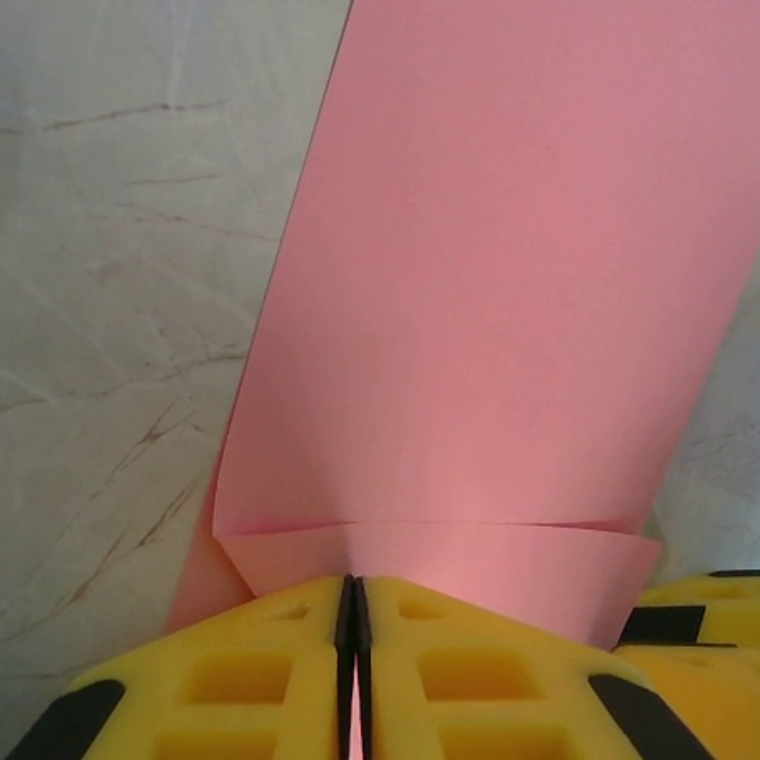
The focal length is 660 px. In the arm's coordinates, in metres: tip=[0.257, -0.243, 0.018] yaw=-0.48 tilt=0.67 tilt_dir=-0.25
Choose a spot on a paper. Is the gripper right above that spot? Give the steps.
Paper: pixel (525, 259)
Where the gripper would land: (346, 603)
Gap right in the picture ≈ 0.031 m
Gap up in the picture ≈ 0.046 m
Picture right, in the arm's axes = (cos(yaw), sin(yaw)) = (cos(-0.48), sin(-0.48)) = (0.887, -0.462)
Picture up, in the arm's axes = (-sin(yaw), cos(yaw)) = (0.462, 0.887)
Move = gap right * picture right + gap up * picture up = 0.031 * (0.887, -0.462) + 0.046 * (0.462, 0.887) = (0.049, 0.026) m
New position = tip + move = (0.257, -0.243) + (0.049, 0.026) = (0.306, -0.217) m
Length of the move = sqrt(0.049^2 + 0.026^2) = 0.055 m
Lined up (within 0.02 m)? 0.055 >= 0.02, so no
